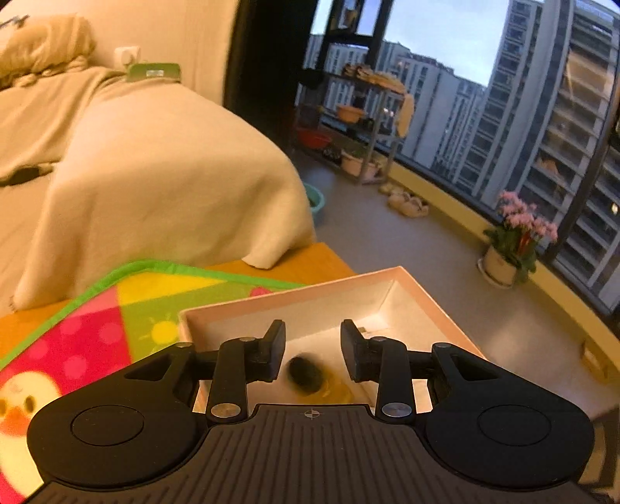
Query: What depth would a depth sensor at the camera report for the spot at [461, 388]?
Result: 64 millimeters
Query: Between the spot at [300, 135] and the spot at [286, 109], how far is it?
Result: 1767 millimeters
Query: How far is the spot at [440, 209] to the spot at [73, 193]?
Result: 2133 millimeters
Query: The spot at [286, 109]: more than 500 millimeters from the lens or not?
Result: Yes
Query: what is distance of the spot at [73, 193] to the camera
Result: 178 millimeters
